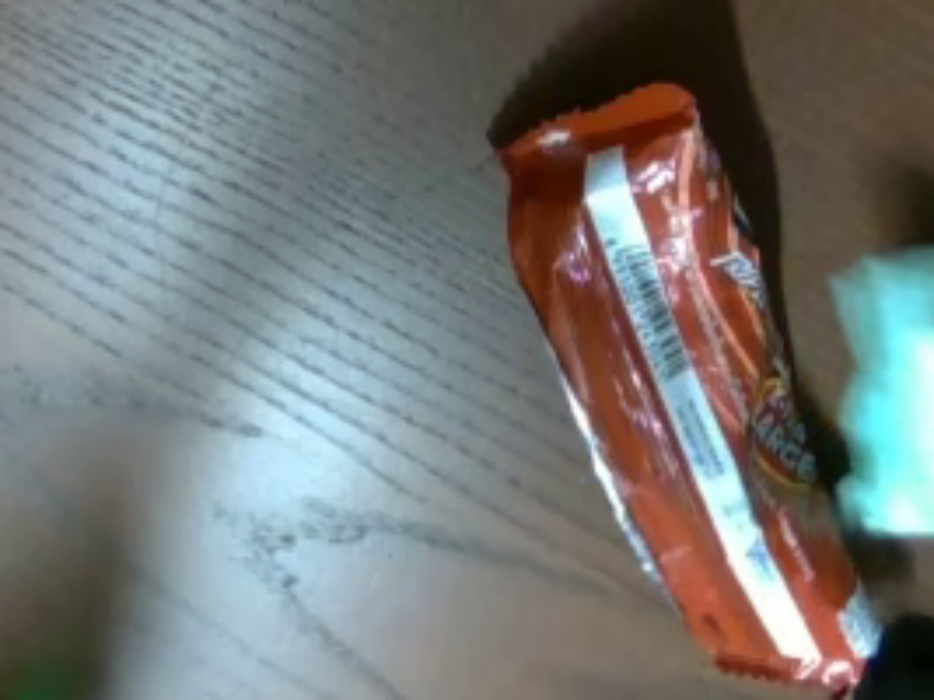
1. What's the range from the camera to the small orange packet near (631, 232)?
Roughly 23.1 centimeters from the viewpoint.
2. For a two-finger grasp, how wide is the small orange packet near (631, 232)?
4.7 centimeters wide.
